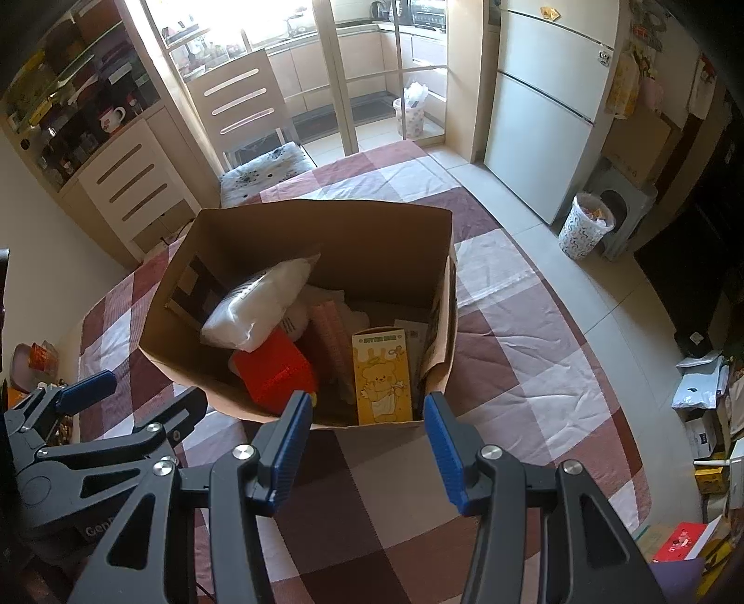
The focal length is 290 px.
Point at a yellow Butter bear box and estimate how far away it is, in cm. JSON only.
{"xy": [381, 355], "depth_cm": 23.3}
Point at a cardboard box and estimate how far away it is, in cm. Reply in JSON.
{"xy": [388, 254], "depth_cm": 24.4}
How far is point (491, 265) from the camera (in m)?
0.353
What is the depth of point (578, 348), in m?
0.291
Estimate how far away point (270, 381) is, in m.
0.199
